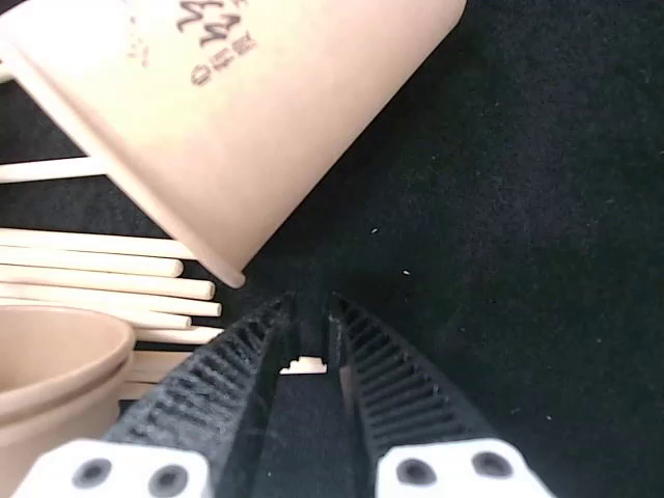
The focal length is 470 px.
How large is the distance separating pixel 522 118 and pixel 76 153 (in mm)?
137

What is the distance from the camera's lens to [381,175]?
13.9 cm

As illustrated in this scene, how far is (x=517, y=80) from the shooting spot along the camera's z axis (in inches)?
5.25

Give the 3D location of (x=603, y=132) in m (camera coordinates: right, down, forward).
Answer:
(0.077, -0.031, 0.131)

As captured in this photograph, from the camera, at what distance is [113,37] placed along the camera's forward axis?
0.08 metres

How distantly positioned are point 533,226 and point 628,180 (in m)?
0.03

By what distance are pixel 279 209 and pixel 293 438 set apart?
7.2 centimetres

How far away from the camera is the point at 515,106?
0.14 meters

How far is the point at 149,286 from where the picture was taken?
14.3cm

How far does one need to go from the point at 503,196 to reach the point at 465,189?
11 mm

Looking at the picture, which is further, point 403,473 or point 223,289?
point 223,289

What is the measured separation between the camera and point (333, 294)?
13.5 centimetres

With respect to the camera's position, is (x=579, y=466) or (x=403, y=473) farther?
(x=579, y=466)

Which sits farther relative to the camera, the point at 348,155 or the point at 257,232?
the point at 348,155

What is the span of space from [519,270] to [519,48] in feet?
0.20

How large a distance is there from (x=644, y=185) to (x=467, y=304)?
0.06 m

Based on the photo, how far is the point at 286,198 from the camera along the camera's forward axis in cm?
10.2

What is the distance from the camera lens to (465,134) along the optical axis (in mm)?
136

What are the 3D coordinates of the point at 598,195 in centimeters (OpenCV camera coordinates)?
(7.5, -1.3, 13.1)

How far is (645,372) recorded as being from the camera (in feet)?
0.41

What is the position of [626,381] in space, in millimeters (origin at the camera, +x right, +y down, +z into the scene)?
(80, 37, 127)
